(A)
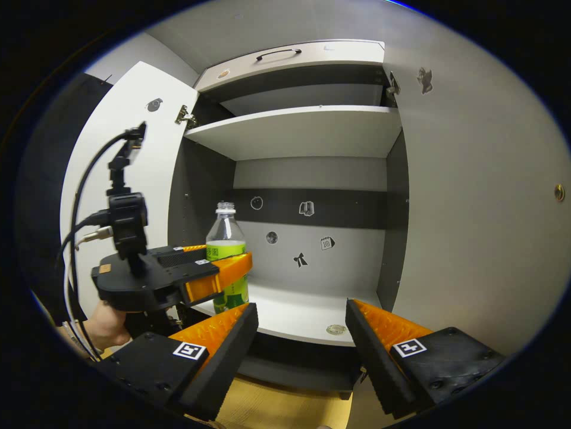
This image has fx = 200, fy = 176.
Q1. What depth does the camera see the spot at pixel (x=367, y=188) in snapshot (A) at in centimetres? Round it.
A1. 46 cm

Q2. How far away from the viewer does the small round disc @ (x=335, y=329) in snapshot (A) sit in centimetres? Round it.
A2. 28 cm

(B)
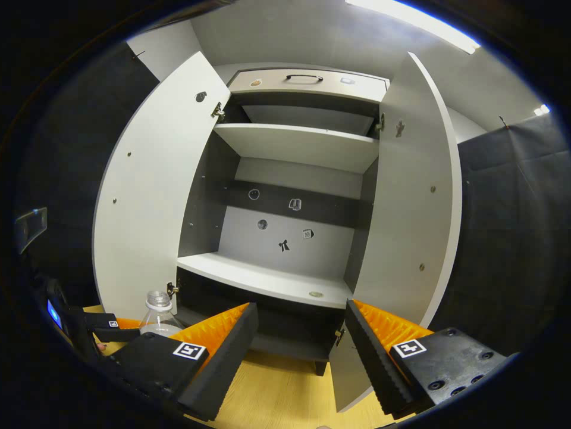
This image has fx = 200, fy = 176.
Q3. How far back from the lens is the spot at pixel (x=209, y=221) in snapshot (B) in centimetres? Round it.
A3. 60 cm

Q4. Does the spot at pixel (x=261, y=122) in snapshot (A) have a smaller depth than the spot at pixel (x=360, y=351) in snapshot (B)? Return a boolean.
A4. False

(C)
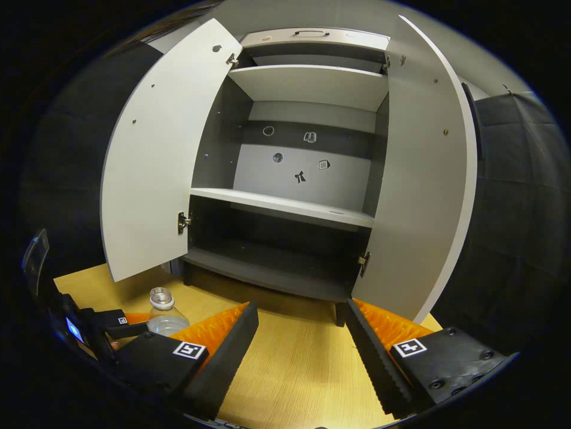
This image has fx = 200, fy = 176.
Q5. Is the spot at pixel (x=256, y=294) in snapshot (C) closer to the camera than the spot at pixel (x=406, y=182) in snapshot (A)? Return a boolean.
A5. False

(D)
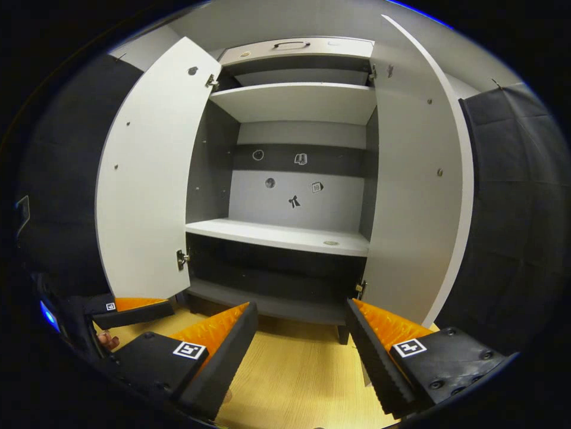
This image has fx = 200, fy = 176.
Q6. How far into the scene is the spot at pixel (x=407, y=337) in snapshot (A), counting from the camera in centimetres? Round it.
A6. 7 cm

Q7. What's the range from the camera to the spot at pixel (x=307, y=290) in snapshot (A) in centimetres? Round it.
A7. 48 cm

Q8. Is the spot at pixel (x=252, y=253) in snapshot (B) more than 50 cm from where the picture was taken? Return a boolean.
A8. True

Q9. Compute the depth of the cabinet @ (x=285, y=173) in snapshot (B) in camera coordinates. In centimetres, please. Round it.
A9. 67 cm

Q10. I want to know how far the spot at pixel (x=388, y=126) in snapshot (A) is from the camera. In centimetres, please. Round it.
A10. 29 cm

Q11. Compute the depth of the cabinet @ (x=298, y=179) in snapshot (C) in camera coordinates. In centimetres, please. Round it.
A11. 64 cm

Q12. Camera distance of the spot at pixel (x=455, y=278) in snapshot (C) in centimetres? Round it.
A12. 63 cm

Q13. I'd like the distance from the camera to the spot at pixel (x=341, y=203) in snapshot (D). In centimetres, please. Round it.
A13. 60 cm

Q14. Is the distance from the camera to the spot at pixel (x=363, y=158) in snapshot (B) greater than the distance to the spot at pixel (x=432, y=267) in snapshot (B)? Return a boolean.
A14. True

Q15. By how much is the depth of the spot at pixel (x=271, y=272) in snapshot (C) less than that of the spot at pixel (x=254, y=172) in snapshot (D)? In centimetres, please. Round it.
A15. 13 cm

